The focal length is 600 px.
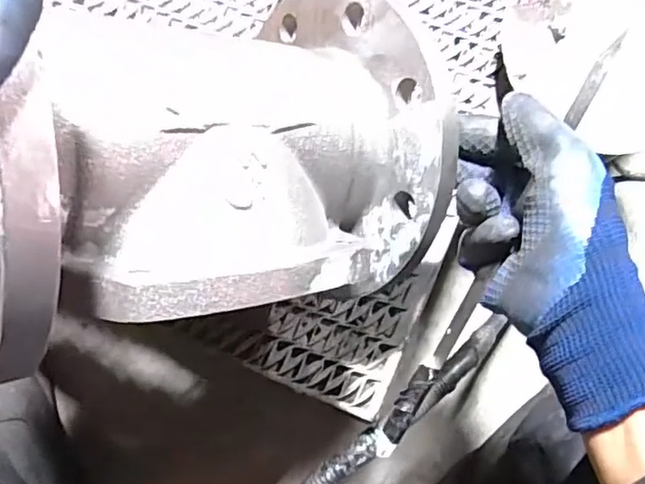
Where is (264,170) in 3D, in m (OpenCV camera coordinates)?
(-0.025, -0.033, 0.288)

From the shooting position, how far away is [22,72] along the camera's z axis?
0.19 m

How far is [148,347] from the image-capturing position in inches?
26.11

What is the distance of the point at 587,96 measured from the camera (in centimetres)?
29.6

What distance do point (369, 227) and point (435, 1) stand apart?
25.0 centimetres

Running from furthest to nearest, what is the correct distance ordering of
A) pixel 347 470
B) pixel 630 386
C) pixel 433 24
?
1. pixel 433 24
2. pixel 347 470
3. pixel 630 386

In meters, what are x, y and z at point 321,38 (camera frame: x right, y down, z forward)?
(0.002, -0.124, 0.378)

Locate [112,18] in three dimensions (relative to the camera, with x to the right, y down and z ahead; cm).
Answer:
(-15.9, -17.4, 50.9)

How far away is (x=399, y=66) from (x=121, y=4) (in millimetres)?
283

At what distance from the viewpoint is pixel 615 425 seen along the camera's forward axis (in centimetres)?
24.7

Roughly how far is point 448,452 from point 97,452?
0.36 metres

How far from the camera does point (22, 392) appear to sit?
59.9 centimetres

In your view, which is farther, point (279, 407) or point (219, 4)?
point (279, 407)

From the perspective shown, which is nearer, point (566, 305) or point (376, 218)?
point (566, 305)

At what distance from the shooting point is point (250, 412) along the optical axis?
64.7 centimetres

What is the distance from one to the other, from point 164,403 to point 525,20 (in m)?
0.51

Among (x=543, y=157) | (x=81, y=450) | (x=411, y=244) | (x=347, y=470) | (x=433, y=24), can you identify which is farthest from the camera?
(x=81, y=450)

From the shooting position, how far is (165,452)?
2.096 feet

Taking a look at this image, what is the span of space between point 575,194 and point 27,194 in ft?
0.71

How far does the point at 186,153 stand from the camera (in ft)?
0.88

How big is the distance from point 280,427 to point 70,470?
0.20 metres

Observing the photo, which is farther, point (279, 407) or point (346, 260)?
point (279, 407)

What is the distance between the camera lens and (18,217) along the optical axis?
19.5 centimetres
